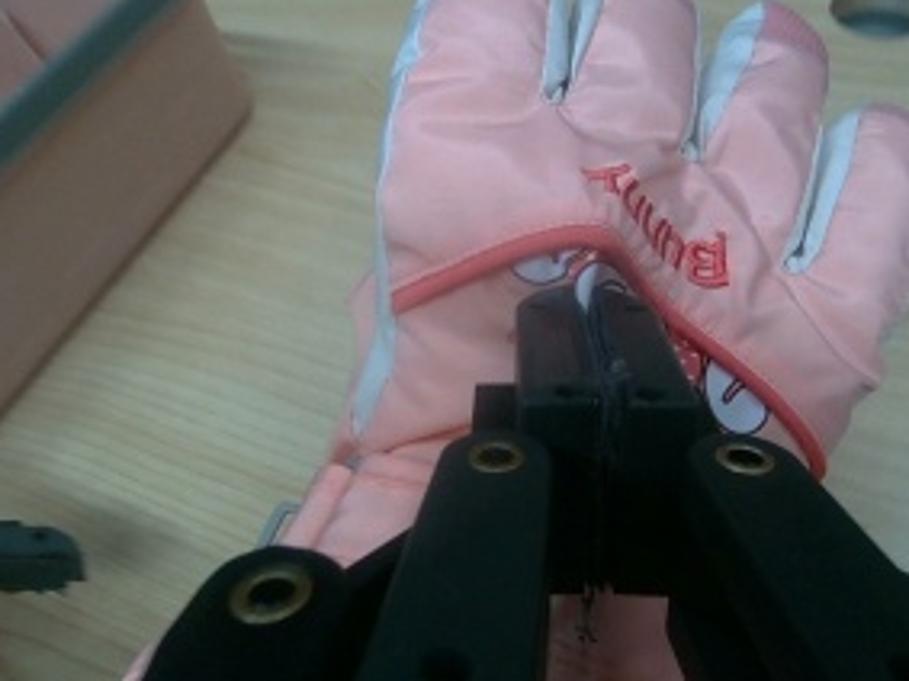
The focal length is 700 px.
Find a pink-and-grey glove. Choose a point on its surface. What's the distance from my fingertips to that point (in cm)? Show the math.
Where the fingertips would meet: pixel (564, 358), depth ≈ 11.2 cm
Pink-and-grey glove: pixel (589, 162), depth ≈ 12.5 cm
Ahead = object depth − fingertip depth = 12.5 − 11.2 = 1.3 cm
Right of the fingertips ≈ 0.5 cm
Down from the fingertips ≈ -3.4 cm
Straight-line distance = √(ahead² + right² + down²) = √(1.3² + 0.5² + (-3.4)²) = 3.7 cm
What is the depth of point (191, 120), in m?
0.33
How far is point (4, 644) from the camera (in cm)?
22.7
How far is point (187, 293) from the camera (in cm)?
30.3
